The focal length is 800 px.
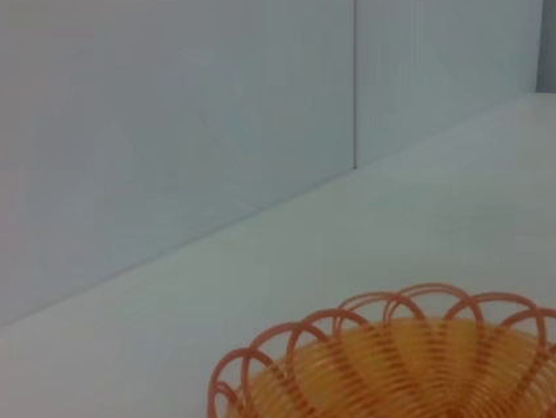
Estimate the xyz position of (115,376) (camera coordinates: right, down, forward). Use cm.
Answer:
(-8.5, 8.7, 41.3)

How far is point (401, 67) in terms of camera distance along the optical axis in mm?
724

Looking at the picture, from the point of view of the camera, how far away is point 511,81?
0.897 meters

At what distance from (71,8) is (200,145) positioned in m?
0.137

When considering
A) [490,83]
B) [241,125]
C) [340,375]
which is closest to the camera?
[340,375]

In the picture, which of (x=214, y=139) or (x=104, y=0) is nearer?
(x=104, y=0)

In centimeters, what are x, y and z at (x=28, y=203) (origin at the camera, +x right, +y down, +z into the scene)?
(-14.3, -0.3, 45.7)

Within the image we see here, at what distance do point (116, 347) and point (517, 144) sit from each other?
18.47 inches

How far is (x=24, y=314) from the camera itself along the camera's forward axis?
0.472 metres

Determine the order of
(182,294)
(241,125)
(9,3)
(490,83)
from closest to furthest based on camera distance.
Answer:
1. (9,3)
2. (182,294)
3. (241,125)
4. (490,83)

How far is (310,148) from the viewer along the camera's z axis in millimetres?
648

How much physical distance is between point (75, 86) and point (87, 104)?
0.014 m

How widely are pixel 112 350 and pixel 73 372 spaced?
28mm

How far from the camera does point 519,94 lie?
920 millimetres

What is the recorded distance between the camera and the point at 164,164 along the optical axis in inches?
20.85

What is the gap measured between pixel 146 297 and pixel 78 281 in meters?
0.044

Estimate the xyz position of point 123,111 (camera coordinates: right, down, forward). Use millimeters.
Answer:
(-95, -60, 494)

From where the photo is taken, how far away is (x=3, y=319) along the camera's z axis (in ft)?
1.516

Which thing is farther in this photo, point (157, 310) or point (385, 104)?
point (385, 104)

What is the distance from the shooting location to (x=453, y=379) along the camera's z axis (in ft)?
1.195

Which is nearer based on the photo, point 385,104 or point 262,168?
point 262,168

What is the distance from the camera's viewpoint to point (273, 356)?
0.423 metres

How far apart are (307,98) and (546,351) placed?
326mm
